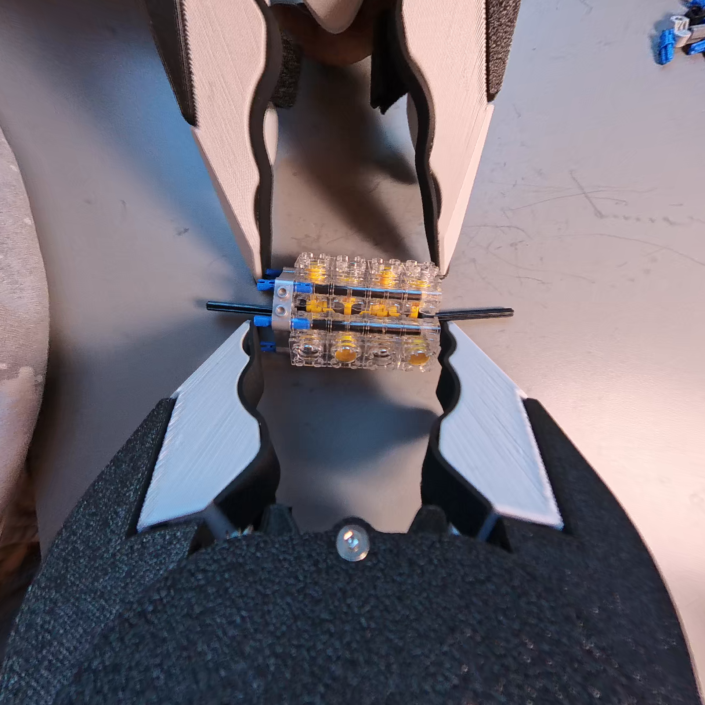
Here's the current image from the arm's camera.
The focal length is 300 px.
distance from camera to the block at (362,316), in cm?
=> Around 13.1 centimeters.
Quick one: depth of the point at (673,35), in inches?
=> About 6.3 inches.
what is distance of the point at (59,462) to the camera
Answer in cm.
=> About 14.4 centimeters from the camera.
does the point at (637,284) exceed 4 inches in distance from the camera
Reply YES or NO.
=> YES.
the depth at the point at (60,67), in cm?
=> About 16.0 centimeters from the camera.
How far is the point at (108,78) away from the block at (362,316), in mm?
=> Around 192 millimeters, point to point.
